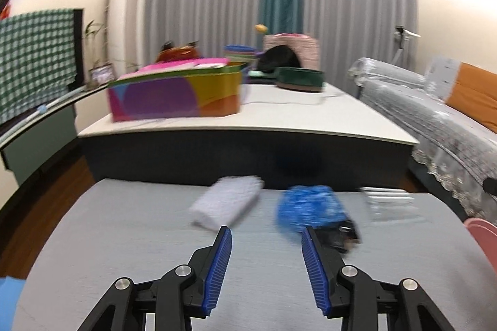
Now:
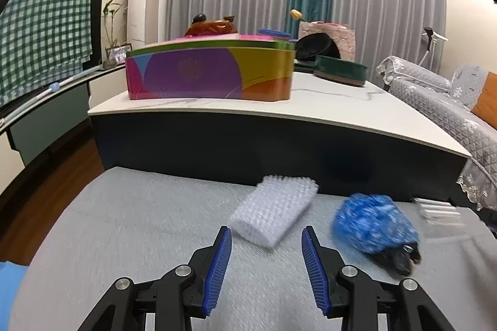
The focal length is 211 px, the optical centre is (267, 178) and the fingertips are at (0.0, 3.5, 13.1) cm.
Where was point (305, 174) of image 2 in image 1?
[255, 172]
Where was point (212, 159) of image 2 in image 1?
[179, 166]
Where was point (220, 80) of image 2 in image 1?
[181, 103]
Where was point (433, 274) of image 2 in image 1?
[379, 253]
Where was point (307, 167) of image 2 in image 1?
[259, 167]
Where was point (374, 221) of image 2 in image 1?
[309, 206]
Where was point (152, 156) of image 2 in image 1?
[133, 168]
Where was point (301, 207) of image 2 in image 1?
[246, 199]
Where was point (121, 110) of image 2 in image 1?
[106, 132]
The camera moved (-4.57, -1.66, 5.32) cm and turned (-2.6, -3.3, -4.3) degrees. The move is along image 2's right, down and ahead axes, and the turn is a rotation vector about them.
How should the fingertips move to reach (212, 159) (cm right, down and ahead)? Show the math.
Match in image 1: (179, 166)
Lens distortion: too large to triangulate
Estimated depth ~ 24.6 cm
Right of the camera ~ -6.7 cm
Down from the camera ~ -2.4 cm
From the fingertips = (right, down, depth) - fingertips = (-6.7, -2.4, 24.6) - (0.0, 3.5, 13.1) = (-6.7, -5.9, 11.5) cm
Is that point where the fingertips would close? no
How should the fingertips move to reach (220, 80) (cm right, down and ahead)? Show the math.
Match in image 1: (181, 103)
Lens distortion: too large to triangulate
Estimated depth ~ 22.5 cm
Right of the camera ~ -5.5 cm
Down from the camera ~ -11.6 cm
From the fingertips = (right, down, depth) - fingertips = (-5.5, -11.6, 22.5) - (0.0, 3.5, 13.1) = (-5.5, -15.1, 9.4) cm
Is that point where the fingertips would close? no
